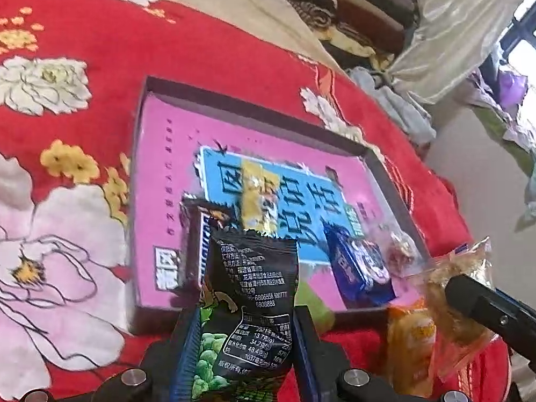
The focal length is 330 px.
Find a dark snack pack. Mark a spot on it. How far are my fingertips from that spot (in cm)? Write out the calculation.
Where the fingertips would meet: at (248, 315), depth ≈ 13.1 cm
Dark snack pack: at (251, 272), depth ≈ 10.2 cm
Forward = object depth - fingertip depth = 10.2 - 13.1 = -2.9 cm
Right of the fingertips ≈ 0.1 cm
Down from the fingertips ≈ -2.1 cm
Straight-line distance = √(forward² + right² + down²) = √((-2.9)² + 0.1² + (-2.1)²) = 3.6 cm
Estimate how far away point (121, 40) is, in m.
0.35
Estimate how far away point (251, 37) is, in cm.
58.1
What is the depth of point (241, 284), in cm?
10.1
